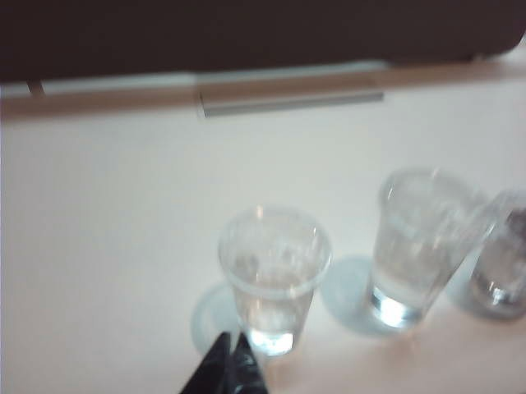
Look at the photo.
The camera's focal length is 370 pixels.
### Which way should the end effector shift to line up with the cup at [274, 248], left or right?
Pretty sure it's right.

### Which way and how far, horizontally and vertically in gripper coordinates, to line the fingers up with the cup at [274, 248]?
It's 12 millimetres right and 111 millimetres down in the gripper's frame.

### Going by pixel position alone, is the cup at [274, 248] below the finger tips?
No.

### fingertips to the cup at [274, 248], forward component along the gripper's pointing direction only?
Still 190 millimetres.

